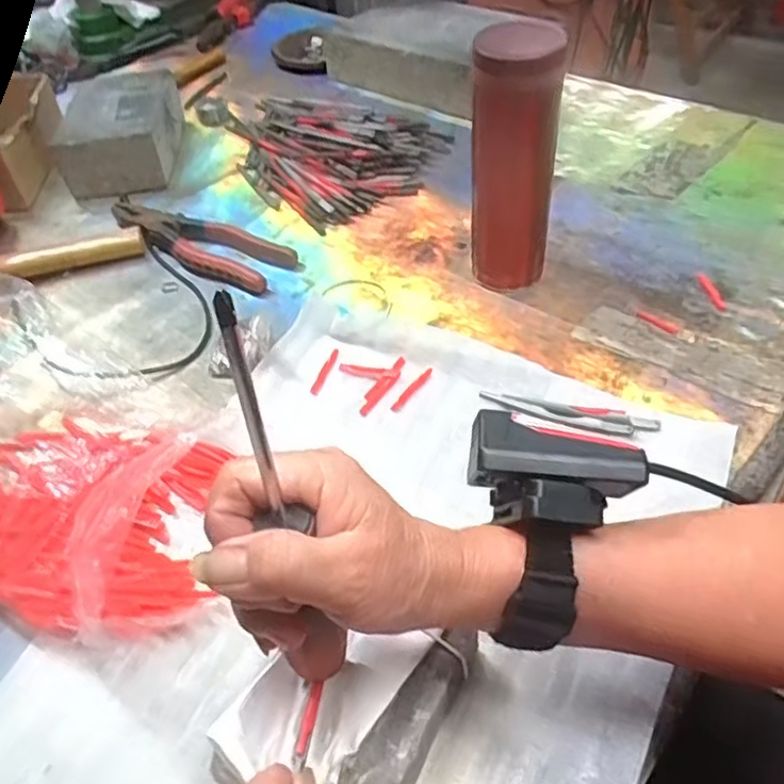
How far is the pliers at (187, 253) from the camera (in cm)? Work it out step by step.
Edges: (114, 205), (295, 269)
Real size parallel to the image plane ≈ 17.2 cm
Apparent size = √((295 - 114)² + (269 - 205)²) = 192 px
Focal length ≈ 720 px
Distance from the camera = focal length · real size / apparent size = 720 · 17.2 / 192 = 64.5 cm
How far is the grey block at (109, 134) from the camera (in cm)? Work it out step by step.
Edges: (53, 136), (182, 136)
Real size parallel to the image plane ≈ 13.6 cm
Apparent size = 182 - 53 = 129 px
Distance from the camera = focal length · real size / apparent size = 720 · 13.6 / 129 = 75.9 cm
